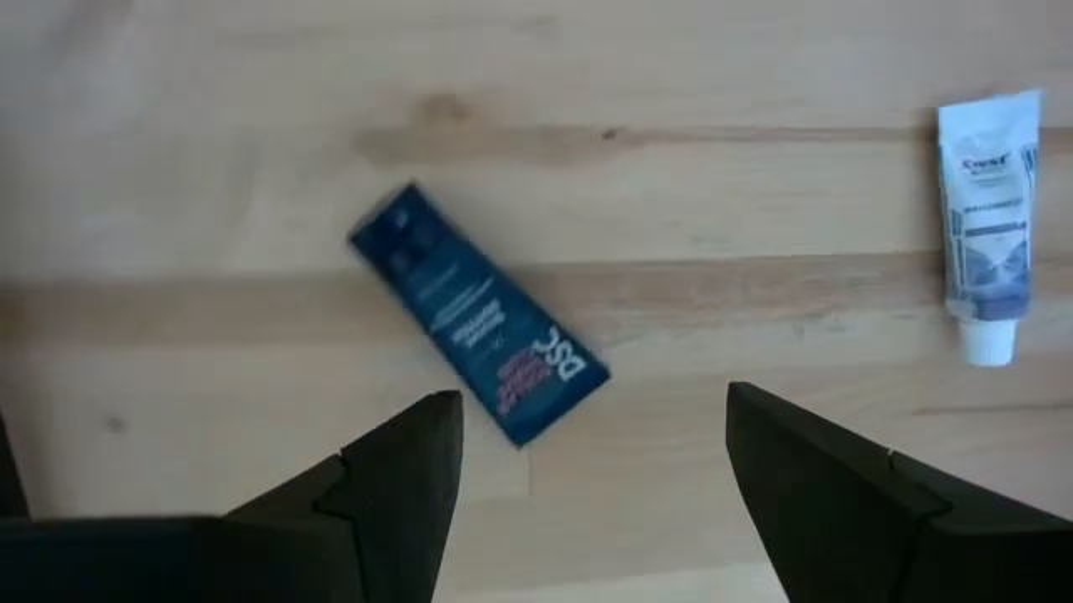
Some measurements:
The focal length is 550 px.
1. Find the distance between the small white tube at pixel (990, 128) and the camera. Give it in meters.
0.198 m
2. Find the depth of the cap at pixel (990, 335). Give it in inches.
8.3 in
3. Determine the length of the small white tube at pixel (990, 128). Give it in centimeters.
10.3 cm
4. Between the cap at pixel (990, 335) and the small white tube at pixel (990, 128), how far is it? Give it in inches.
3.1 in
